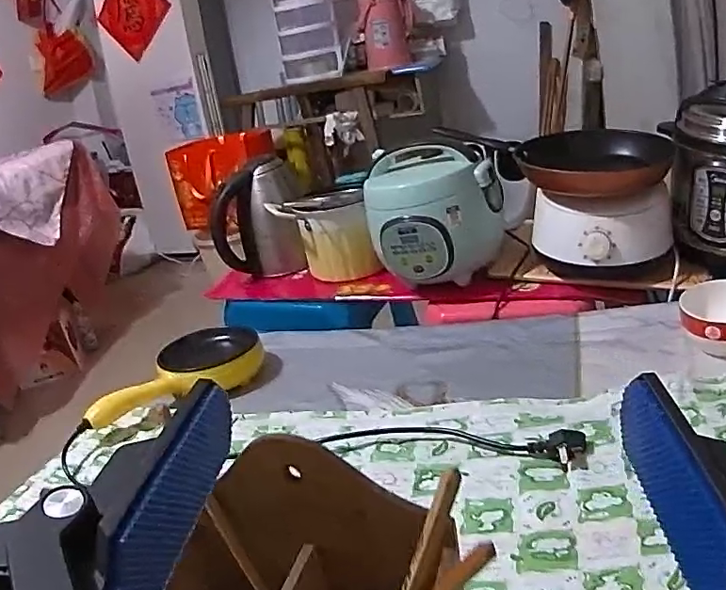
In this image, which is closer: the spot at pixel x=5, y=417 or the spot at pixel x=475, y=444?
the spot at pixel x=475, y=444
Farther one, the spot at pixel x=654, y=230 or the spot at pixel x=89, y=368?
the spot at pixel x=89, y=368
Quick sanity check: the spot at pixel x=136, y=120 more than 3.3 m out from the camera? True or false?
false
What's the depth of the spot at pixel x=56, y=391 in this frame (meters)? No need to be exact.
approximately 1.8 m
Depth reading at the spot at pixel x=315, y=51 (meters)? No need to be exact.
approximately 2.0 m
